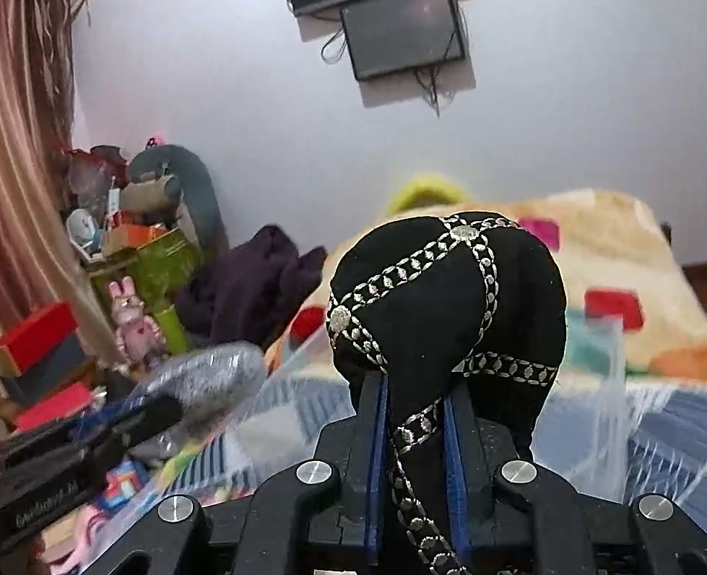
1. Looking at this photo, what's the depth of the spot at pixel [393, 1] in m?
1.267 meters from the camera.
2. Distance of the black cap at [458, 306] from camera < 0.2 meters? Return a boolean. Don't guess: give "unknown" if it isn't shown.
true
3. Estimate, in the real 3D scene, the distance from the spot at pixel [669, 147] to the spot at pixel [157, 348]. In m, please.
They're about 1.790 meters apart.
